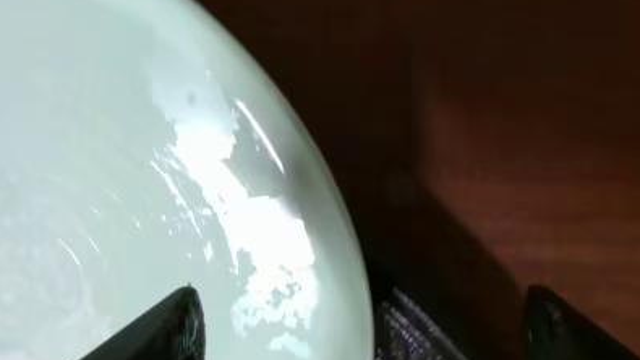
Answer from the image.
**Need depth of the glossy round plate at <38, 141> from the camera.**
approx. 15.5 centimetres

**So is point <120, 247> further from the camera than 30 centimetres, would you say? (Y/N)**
N

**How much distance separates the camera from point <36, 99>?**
approx. 15.2 centimetres

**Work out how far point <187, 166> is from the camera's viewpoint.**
approx. 14.9 centimetres

